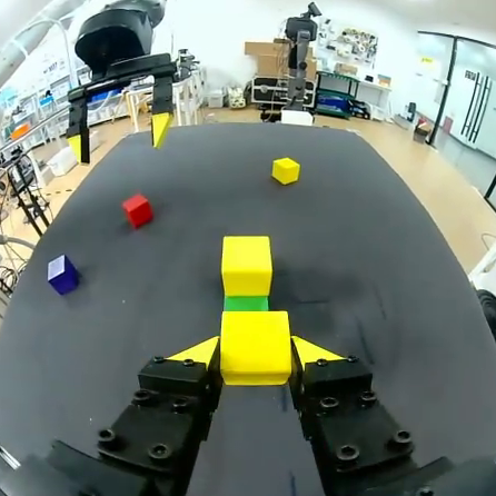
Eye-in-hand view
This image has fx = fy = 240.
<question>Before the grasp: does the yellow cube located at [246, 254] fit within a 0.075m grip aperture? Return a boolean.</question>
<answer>True</answer>
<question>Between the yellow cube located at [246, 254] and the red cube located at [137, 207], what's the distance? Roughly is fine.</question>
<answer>0.21m</answer>
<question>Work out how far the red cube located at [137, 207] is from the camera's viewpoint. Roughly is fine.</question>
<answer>0.27m</answer>
